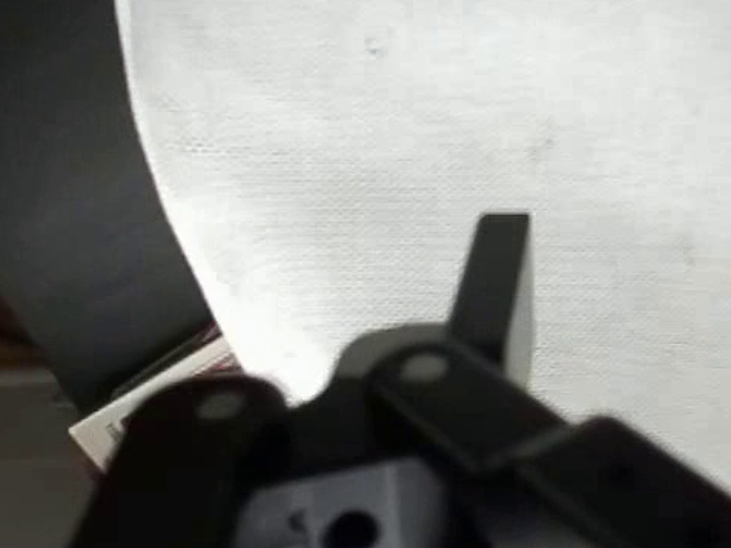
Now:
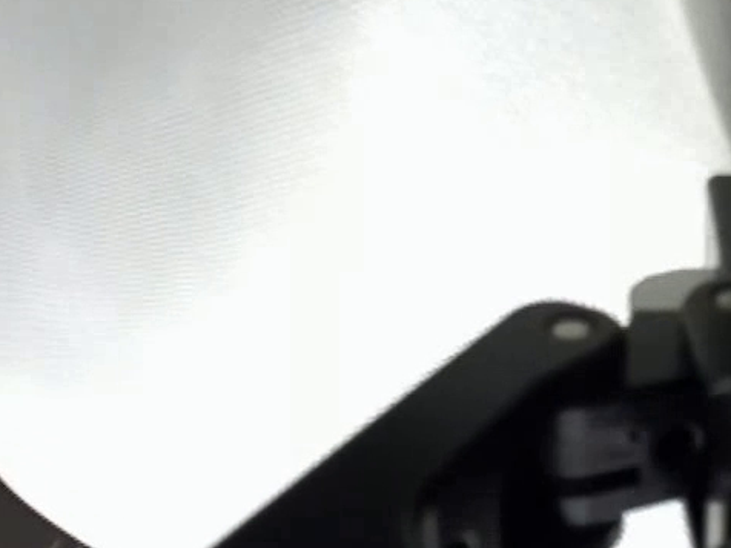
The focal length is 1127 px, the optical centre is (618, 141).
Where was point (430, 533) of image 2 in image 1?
on the gripper
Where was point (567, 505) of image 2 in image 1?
on the gripper
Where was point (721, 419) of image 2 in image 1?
on the gripper
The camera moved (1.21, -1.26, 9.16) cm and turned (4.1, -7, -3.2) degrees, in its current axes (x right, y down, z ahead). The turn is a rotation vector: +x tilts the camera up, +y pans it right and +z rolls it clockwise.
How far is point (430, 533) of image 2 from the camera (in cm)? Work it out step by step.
In image 1: it moves with the camera, so can't triangulate
Depth ≈ 9.2 cm
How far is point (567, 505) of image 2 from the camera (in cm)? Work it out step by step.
In image 1: it moves with the camera, so can't triangulate
Depth ≈ 12.1 cm
